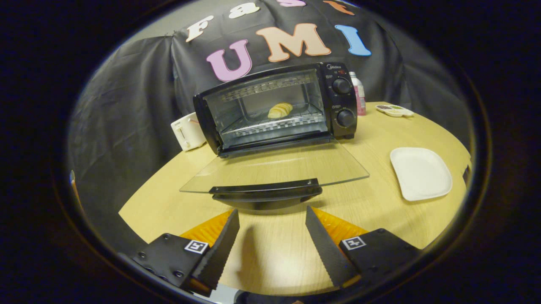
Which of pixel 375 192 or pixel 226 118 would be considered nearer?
pixel 375 192

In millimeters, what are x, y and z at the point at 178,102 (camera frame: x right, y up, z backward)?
(-706, 468, -762)

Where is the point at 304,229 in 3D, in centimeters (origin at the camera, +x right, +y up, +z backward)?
(3.5, -9.5, -13.7)

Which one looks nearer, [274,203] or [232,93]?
[274,203]

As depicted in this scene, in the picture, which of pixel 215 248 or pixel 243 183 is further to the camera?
pixel 243 183

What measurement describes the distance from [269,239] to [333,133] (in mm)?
261

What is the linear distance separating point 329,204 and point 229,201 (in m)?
0.126

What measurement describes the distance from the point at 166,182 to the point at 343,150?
19.30 inches

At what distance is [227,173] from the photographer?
0.284 metres

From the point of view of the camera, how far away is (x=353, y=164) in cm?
21.5

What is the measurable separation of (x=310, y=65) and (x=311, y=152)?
0.207m

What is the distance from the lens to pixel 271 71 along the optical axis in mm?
219

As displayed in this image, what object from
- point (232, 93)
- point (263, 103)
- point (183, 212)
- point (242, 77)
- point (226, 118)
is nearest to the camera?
point (183, 212)

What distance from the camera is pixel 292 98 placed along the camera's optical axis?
1.430ft

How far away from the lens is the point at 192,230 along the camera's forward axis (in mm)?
85

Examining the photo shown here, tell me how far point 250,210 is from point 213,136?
21.7 centimetres

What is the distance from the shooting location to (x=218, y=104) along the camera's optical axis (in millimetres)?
306

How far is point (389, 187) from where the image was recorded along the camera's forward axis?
14.5 centimetres

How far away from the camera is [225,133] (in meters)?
0.322

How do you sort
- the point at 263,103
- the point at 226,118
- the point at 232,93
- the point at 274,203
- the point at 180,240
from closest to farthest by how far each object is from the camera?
the point at 180,240 → the point at 274,203 → the point at 232,93 → the point at 226,118 → the point at 263,103

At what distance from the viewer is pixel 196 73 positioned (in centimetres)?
64.1

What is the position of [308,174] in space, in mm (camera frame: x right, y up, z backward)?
(57, -31, -222)

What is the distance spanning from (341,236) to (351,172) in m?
0.147
